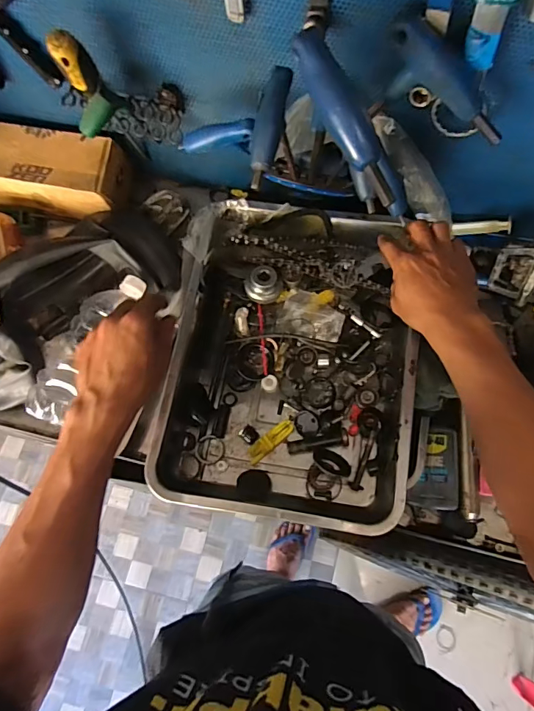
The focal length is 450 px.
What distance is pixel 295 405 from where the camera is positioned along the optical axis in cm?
55.6

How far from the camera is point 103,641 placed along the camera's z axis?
127.3cm

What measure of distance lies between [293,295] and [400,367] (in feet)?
0.563

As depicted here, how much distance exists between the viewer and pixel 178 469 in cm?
54.2

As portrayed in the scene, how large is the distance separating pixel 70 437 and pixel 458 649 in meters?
1.287

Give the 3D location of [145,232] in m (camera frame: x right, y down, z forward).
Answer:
(-0.173, -0.177, 0.656)

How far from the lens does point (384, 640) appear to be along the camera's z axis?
449 millimetres

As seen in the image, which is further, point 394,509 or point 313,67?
point 394,509

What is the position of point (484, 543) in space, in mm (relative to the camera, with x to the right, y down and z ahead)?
(273, 235, 538)

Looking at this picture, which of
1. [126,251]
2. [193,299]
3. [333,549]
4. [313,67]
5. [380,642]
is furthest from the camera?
[333,549]

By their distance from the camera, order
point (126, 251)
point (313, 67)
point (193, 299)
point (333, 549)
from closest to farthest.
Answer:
point (313, 67), point (193, 299), point (126, 251), point (333, 549)

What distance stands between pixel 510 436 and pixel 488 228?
0.337 m

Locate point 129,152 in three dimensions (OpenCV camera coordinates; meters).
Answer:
(-0.194, -0.290, 0.656)

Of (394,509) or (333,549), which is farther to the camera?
(333,549)

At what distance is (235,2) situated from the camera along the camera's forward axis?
1.359ft

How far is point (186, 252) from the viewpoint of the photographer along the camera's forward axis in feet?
1.956

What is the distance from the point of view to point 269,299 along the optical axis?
585 mm

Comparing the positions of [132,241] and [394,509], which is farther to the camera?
[132,241]

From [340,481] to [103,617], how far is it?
3.664 feet

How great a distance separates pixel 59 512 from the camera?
38.5cm

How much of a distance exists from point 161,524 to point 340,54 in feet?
4.287

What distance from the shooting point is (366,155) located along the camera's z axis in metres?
0.343

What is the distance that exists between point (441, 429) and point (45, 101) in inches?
27.21
